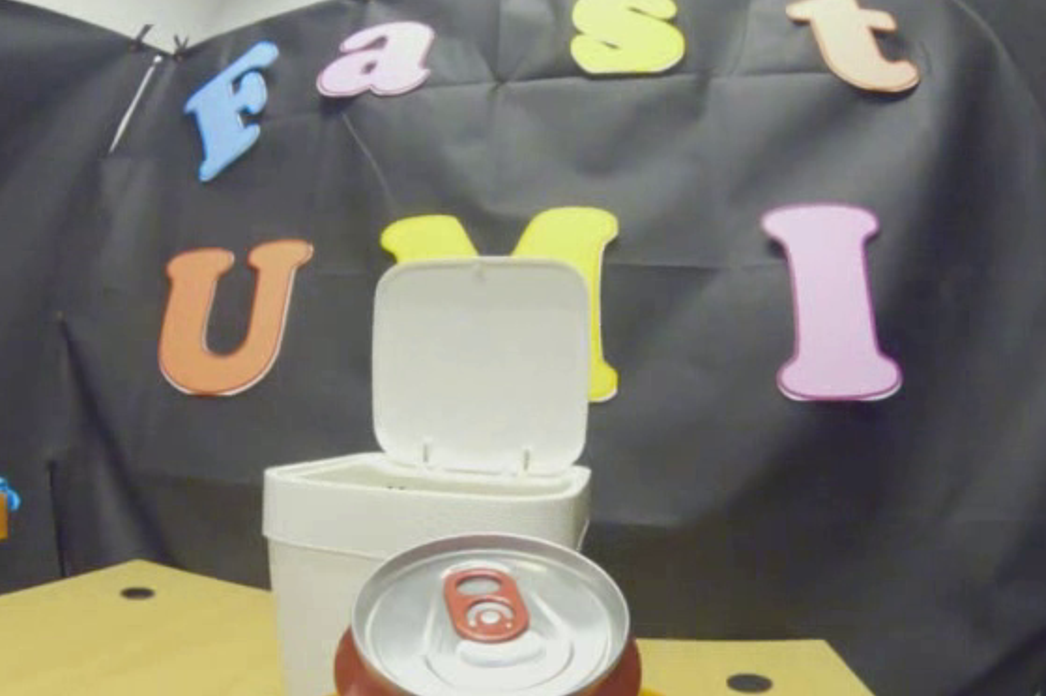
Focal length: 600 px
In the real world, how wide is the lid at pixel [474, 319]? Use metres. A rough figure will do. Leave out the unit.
0.19
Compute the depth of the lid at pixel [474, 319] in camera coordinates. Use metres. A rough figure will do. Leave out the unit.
0.51
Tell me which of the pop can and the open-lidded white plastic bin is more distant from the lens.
open-lidded white plastic bin
